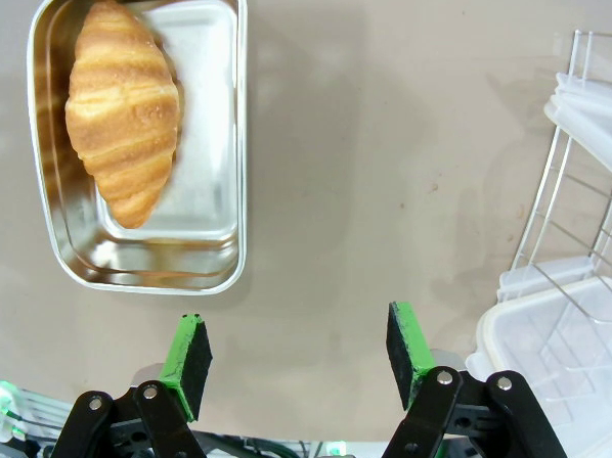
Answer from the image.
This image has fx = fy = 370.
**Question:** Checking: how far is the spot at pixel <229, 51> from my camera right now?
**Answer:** 21.1 centimetres from the camera.

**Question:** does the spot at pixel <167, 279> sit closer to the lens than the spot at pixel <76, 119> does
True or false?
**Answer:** False.

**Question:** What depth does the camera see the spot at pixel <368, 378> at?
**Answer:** It's 32.7 centimetres away.

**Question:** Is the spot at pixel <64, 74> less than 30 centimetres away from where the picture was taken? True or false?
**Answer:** True.

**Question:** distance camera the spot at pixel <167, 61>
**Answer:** About 21.0 centimetres from the camera.

